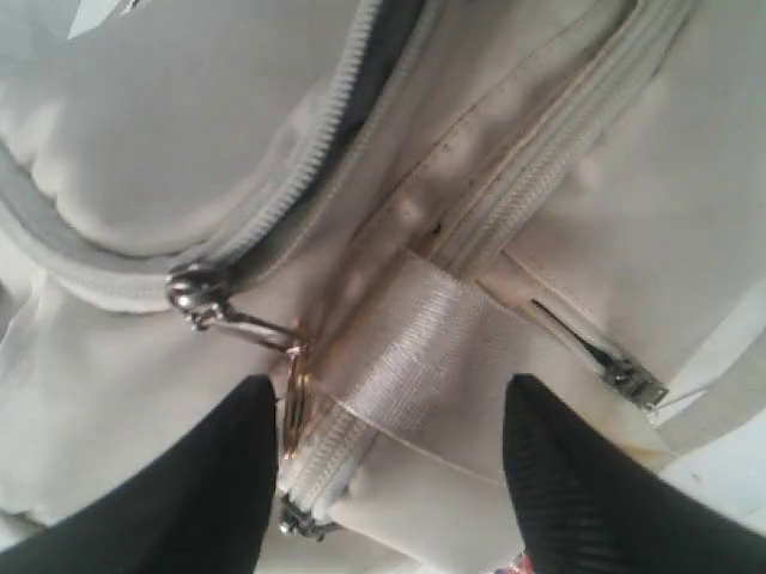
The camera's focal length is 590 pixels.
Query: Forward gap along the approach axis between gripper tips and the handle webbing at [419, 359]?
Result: 1.7 cm.
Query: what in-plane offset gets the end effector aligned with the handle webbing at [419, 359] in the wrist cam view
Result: Right 0.7 cm, then up 0.3 cm.
